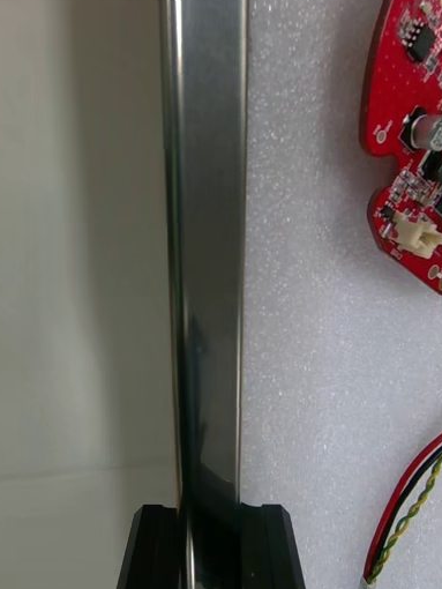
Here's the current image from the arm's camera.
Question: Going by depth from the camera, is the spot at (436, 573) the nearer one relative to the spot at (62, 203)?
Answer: No.

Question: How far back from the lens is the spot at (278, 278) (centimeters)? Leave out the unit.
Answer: 13.5

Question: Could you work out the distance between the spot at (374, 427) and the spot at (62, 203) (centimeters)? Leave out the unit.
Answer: 13.1

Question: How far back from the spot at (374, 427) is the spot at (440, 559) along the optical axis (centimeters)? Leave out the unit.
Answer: 4.1

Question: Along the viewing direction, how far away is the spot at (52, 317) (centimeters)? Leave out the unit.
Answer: 11.8

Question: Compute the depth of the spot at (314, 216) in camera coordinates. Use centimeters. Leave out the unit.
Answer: 13.1

